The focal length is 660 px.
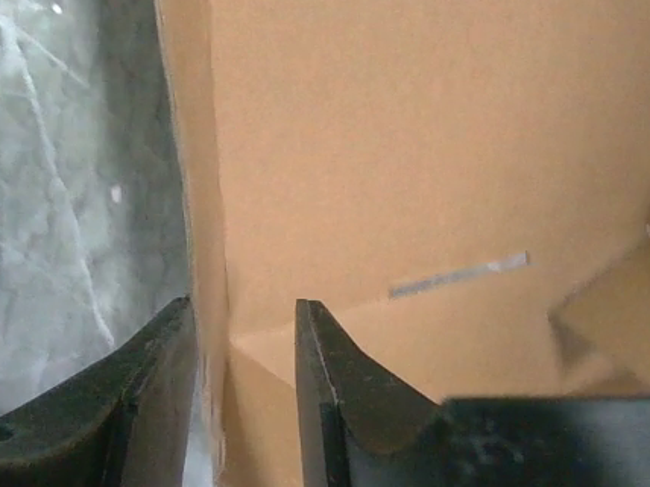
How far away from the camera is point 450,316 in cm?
24.4

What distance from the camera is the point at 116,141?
0.16m

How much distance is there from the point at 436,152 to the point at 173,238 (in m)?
0.09

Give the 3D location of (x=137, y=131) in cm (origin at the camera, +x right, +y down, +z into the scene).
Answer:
(-4.9, -2.9, 16.7)

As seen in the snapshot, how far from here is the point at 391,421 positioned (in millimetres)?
80

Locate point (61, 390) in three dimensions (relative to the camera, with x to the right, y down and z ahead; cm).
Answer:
(-3.7, 2.1, 9.0)

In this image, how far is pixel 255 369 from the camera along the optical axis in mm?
209

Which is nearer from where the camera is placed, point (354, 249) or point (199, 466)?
point (354, 249)

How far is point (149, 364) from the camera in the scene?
0.10 metres

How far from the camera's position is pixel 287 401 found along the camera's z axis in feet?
0.67

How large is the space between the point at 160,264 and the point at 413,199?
0.270 ft

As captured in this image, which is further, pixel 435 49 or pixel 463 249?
pixel 463 249

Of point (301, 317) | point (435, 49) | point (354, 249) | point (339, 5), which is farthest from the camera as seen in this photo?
point (354, 249)

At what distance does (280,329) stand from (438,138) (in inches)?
3.08

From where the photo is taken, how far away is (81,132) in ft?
0.51

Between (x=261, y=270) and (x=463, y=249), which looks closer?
(x=261, y=270)

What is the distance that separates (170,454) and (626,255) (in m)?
0.22

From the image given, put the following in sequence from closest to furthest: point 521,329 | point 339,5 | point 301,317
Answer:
point 301,317, point 339,5, point 521,329

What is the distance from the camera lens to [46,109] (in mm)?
148

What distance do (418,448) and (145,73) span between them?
14.2 centimetres

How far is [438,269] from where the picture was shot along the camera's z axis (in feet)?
0.76

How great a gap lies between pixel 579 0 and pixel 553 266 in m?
0.10

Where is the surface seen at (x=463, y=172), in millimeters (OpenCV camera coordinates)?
(44, -23, 218)
